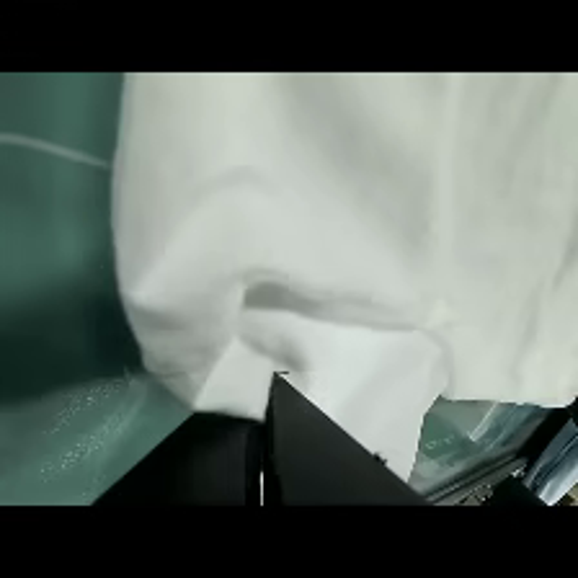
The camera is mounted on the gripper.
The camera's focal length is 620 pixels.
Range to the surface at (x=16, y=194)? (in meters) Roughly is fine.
Approximately 0.10 m.

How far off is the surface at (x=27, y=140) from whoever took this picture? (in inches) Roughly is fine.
Depth: 4 in.

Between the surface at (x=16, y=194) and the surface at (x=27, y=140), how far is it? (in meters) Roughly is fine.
~0.01 m

